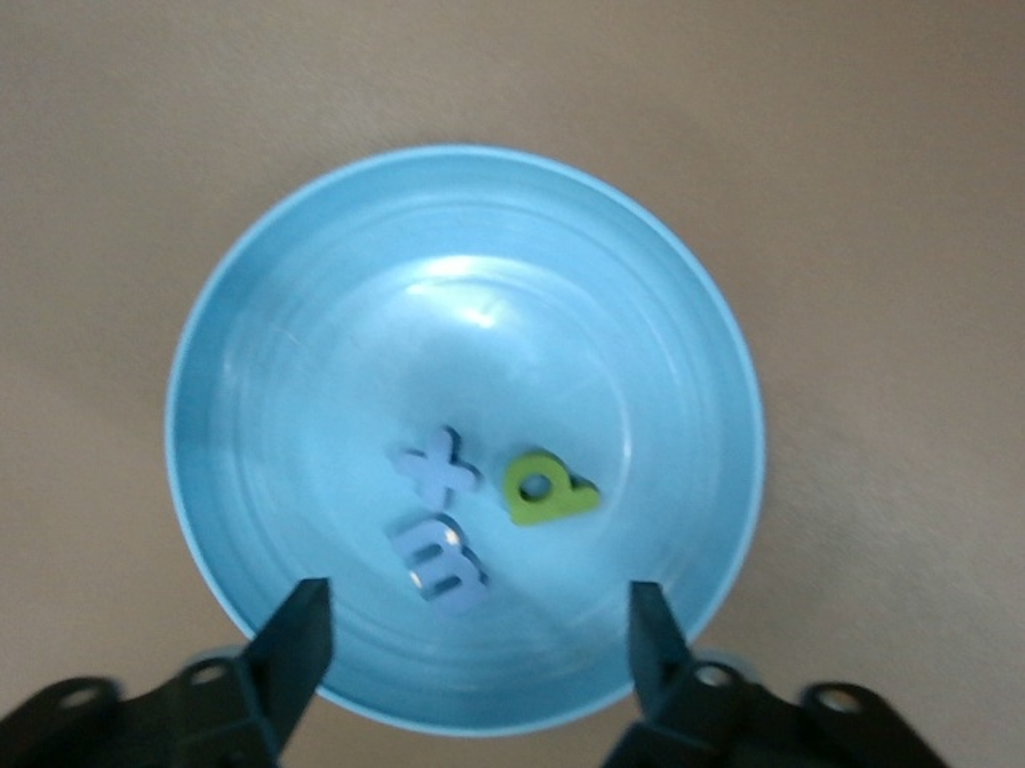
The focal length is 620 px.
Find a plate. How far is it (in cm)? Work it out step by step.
Position in the image: (465, 170)
Endpoints: (238, 628), (689, 253)
Size in pixels = √((689 - 238)² + (628 - 253)²) = 587 px
Real size ≈ 19.6 cm
Distance from the camera = focal length × real size / size in pixels = 620 × 19.6 / 587 = 20.7 cm
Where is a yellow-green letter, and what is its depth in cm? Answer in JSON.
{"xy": [550, 492], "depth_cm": 22.1}
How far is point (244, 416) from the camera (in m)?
0.22
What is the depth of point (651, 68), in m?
0.21
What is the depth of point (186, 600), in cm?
24.4
